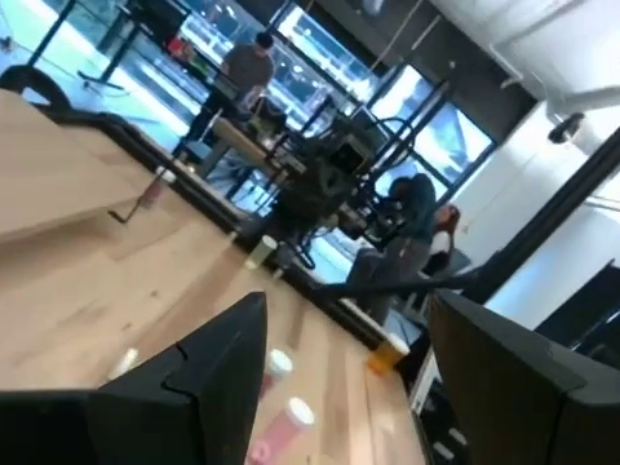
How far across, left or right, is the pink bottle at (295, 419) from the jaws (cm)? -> left by 2.2 centimetres
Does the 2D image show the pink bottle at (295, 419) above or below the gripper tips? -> below
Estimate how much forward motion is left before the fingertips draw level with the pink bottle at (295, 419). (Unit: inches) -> 6.7 inches
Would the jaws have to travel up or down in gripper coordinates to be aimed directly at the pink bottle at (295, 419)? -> down
